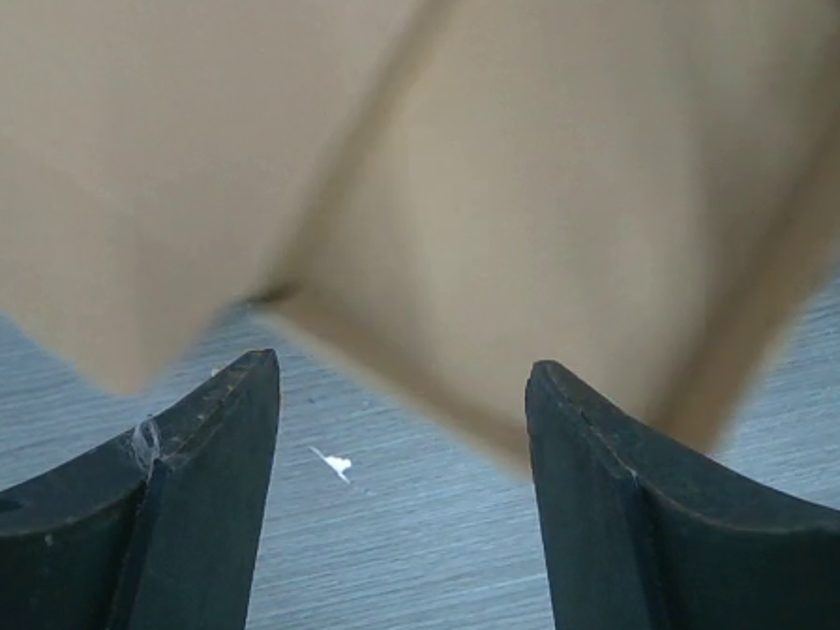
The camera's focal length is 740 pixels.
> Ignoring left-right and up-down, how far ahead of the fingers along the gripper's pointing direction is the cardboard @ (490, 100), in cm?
18.8
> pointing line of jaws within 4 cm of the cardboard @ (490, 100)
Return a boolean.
false
